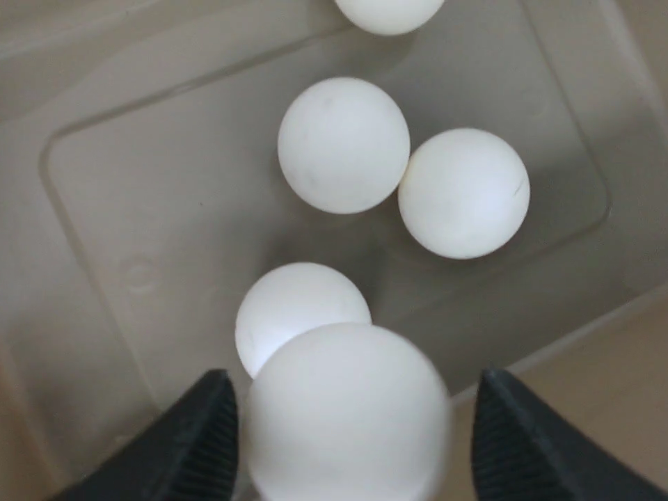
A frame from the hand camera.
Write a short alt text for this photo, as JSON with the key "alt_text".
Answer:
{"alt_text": "A gripper with dark fingertips holding a white ball above a grey container with more white balls in it"}
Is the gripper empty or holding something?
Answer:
Holding something
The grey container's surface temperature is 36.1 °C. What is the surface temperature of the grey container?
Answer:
The grey container's surface temperature is 36.1 °C.
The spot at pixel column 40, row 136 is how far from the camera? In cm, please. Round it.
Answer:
20 cm
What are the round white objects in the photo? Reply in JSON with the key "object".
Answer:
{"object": "balls"}
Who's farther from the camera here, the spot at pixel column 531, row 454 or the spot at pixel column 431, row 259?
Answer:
the spot at pixel column 431, row 259
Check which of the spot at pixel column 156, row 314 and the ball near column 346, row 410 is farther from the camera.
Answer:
the spot at pixel column 156, row 314
